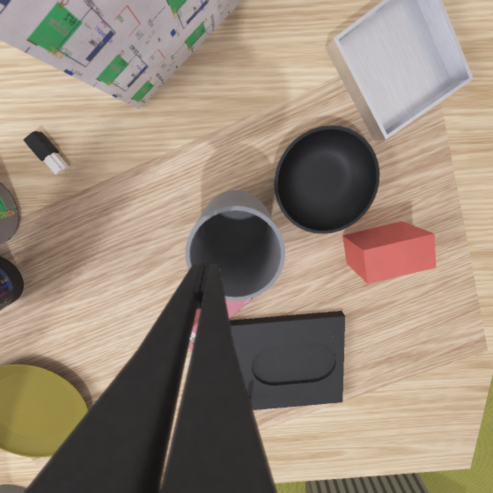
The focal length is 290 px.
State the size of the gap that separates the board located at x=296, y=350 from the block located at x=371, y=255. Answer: 0.055 meters
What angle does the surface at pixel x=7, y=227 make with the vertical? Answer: 0°
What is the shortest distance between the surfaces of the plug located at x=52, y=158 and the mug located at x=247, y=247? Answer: 0.127 meters
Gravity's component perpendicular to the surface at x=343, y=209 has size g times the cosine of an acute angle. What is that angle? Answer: 41°
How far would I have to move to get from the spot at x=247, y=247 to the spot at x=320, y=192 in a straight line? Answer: 0.089 meters
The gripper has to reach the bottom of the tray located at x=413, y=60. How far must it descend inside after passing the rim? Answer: 0.019 meters
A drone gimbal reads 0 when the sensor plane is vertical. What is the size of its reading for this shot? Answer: 73°
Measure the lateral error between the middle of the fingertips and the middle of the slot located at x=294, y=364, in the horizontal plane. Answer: 0.186 meters
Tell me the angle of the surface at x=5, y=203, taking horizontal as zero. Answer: 90°
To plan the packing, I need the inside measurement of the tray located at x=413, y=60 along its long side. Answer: 0.085 meters
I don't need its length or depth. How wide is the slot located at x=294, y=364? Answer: 0.053 meters
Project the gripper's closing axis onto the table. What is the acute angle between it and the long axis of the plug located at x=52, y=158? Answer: 58°
